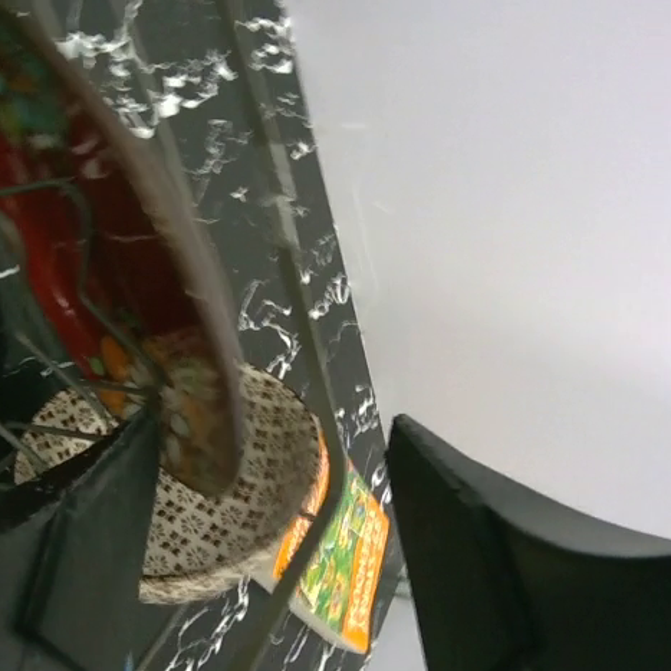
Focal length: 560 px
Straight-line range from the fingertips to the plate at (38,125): 3.9 inches.
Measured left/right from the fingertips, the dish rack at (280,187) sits 0.2 inches to the right.
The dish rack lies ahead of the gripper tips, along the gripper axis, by 11.9 inches.
